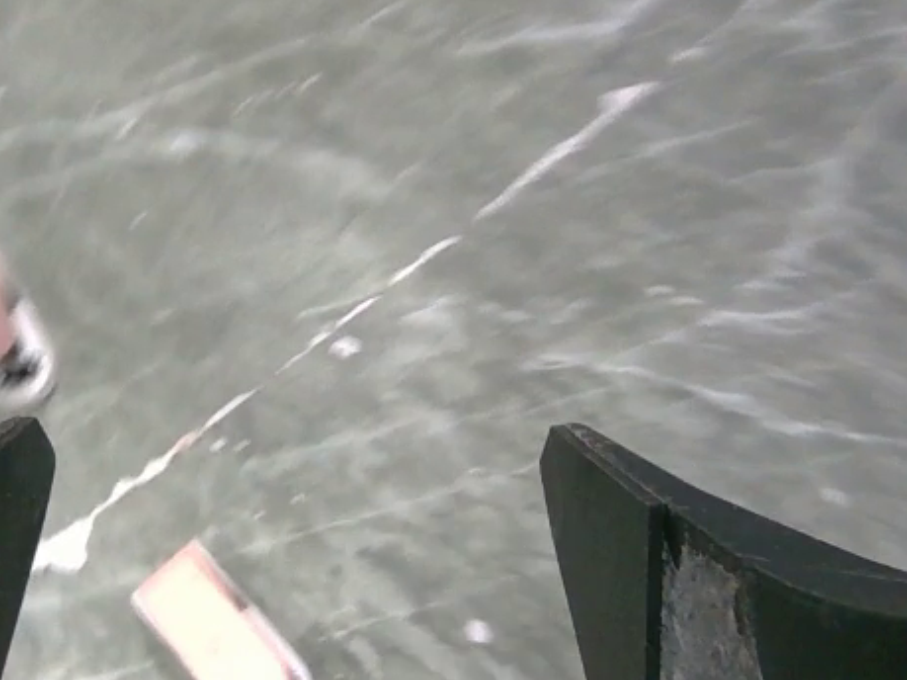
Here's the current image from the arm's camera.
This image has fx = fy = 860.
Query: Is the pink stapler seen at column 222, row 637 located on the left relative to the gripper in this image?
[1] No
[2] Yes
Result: [2]
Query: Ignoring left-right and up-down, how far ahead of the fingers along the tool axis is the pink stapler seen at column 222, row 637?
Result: 1.3 centimetres
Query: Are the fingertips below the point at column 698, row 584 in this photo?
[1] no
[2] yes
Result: [1]
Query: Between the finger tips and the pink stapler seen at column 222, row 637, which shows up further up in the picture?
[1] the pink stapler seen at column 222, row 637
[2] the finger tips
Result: [2]
